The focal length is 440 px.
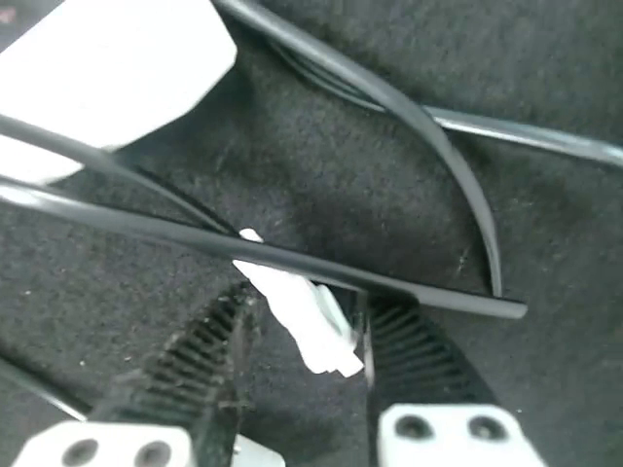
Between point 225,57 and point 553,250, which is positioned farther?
point 553,250

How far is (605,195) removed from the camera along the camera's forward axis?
11.2cm

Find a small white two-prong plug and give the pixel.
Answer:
(310, 326)

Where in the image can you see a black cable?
(293,257)

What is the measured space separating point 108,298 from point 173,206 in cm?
3.6

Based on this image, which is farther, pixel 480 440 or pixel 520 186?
pixel 520 186

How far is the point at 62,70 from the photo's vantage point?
0.268 feet

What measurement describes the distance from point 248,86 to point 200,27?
0.020m

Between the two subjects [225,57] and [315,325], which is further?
[315,325]

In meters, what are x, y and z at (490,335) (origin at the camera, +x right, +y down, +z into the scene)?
(0.054, 0.032, 0.131)

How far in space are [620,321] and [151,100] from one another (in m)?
0.139

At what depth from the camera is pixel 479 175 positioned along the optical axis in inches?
4.31

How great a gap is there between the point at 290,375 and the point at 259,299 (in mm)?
33

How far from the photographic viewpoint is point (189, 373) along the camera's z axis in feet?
0.301

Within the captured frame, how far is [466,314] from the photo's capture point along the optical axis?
0.128 meters

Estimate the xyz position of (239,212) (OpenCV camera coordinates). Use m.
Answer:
(-0.017, -0.004, 0.114)

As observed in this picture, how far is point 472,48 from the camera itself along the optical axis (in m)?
0.097

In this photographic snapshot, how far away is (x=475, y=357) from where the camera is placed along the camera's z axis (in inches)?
5.31

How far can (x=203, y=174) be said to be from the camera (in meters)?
0.110
